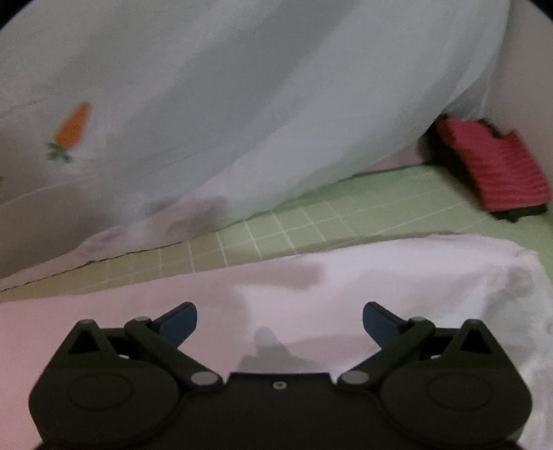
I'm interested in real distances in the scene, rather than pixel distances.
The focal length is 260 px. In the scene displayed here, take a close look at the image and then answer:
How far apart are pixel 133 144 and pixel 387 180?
0.394 meters

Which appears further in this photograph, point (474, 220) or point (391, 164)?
point (391, 164)

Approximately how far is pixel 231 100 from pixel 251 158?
7.7 centimetres

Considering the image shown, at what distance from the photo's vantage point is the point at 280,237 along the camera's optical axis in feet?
1.050

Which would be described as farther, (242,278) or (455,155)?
(455,155)

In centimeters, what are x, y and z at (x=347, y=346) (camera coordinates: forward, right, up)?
(21.4, 6.0, -9.7)

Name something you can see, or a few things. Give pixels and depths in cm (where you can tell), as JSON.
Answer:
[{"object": "folded red striped cloth", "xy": [497, 166]}, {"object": "orange carrot motif", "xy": [72, 128]}, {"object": "green sheet", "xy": [311, 214], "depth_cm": 35.0}, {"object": "sheer pale net", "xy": [242, 104]}]

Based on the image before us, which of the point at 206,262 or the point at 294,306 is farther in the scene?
the point at 206,262

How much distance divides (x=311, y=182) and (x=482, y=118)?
1.727 ft

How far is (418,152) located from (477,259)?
296 millimetres

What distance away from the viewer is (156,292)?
26.7 centimetres

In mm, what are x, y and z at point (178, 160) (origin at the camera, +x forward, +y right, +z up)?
(269, -120, 92)

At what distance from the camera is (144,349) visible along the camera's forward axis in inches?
2.69

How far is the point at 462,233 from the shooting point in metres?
0.319

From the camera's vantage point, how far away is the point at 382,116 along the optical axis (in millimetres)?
314

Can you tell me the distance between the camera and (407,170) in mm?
450

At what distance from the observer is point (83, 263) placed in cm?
30.2

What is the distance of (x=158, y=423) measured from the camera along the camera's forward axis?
1.45 inches
